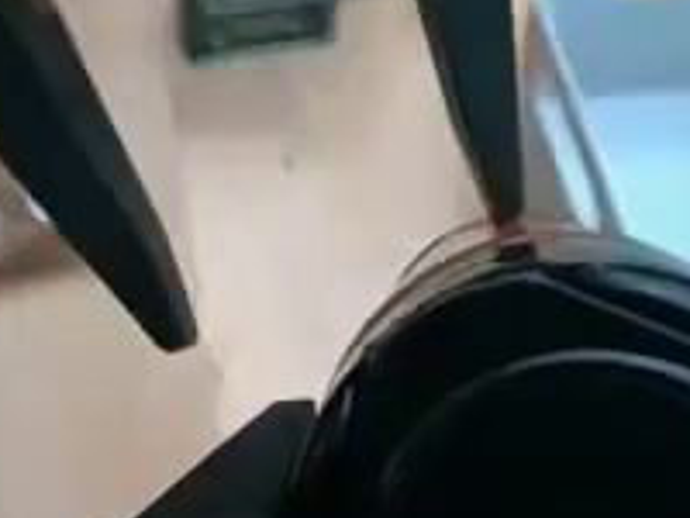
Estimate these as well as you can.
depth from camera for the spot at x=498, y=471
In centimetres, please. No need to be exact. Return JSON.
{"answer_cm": 8}

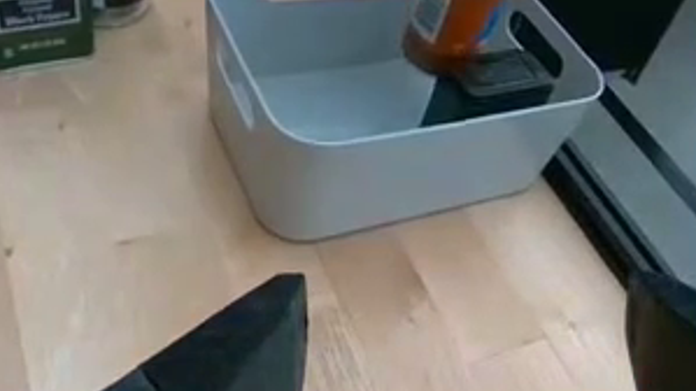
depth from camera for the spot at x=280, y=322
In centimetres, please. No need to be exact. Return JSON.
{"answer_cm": 9}

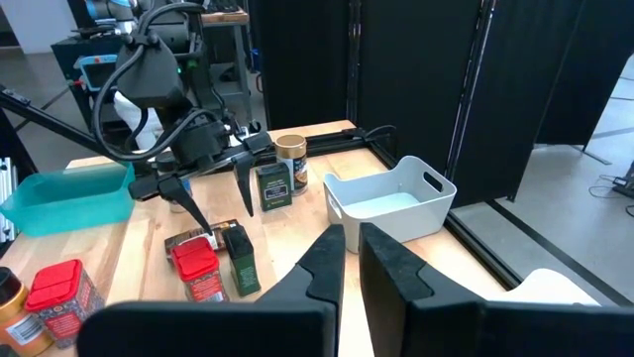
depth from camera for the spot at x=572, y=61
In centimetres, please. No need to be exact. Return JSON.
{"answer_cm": 215}

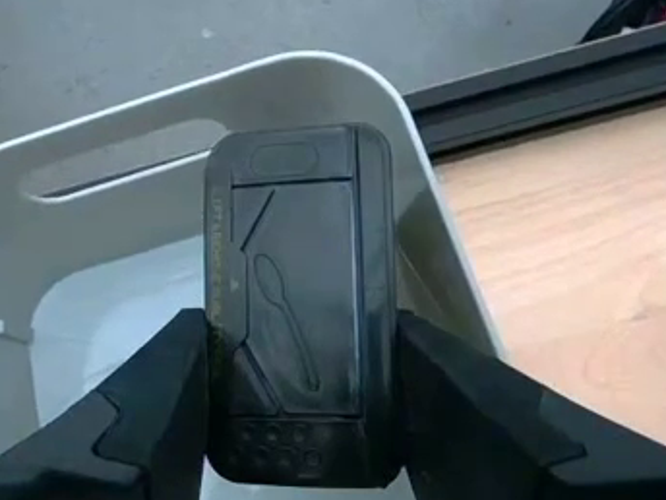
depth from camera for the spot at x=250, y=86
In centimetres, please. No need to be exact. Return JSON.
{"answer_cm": 15}

